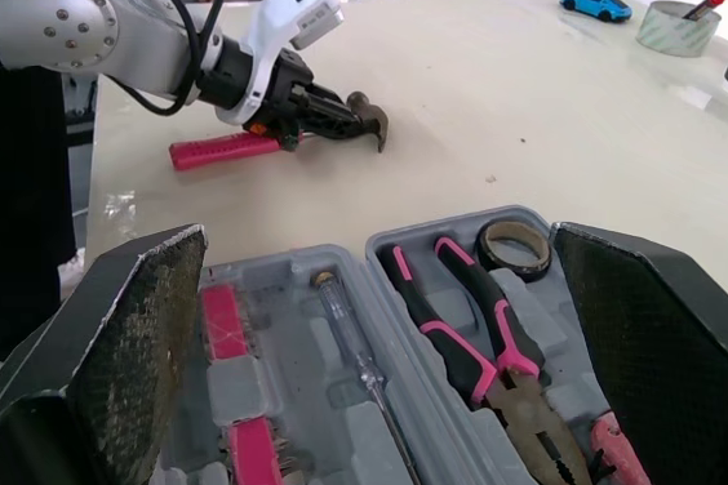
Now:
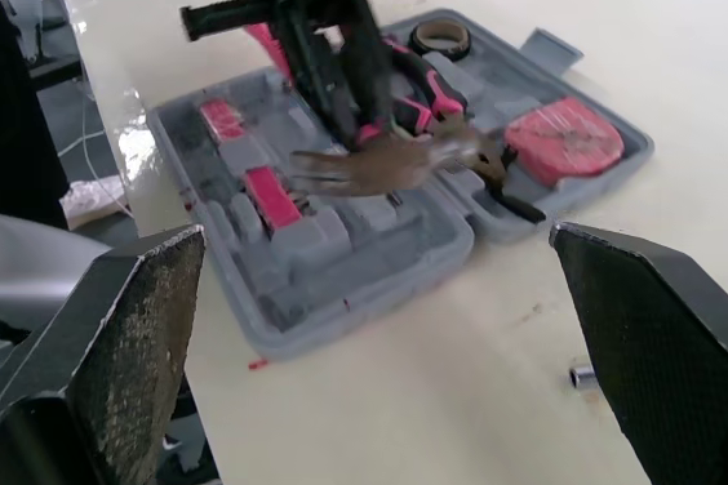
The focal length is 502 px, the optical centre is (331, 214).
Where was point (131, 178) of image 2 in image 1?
hidden
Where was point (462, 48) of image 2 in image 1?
[541, 267]
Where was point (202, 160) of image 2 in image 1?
[184, 376]
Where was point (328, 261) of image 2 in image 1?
out of view
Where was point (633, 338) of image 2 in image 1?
on the gripper
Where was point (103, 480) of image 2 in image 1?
on the gripper
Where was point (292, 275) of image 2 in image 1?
out of view
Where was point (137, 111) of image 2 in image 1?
hidden
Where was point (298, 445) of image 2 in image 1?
out of view
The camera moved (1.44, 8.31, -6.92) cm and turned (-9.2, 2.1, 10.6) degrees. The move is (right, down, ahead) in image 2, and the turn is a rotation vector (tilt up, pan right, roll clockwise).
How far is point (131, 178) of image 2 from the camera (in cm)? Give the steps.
In image 1: hidden, so can't triangulate
Depth ≈ 31.8 cm
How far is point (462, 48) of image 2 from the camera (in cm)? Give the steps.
In image 1: (541, 267)
Lens distortion: small
With the camera's turn undone = (541, 267) rotated by (9.2, -2.1, -10.6) degrees = (519, 149)
Parallax in y = 149 − 48 = 101 px
Pixels from centre = 149 − 214 = -65 px
Depth = (focal length × move down − pixels from centre × move ahead) / parallax = (502 × 8.31 − (-65) × (-6.92)) / 101 = (4171.62 − 449.8) / 101 = 3721.82 / 101 = 36.8 cm
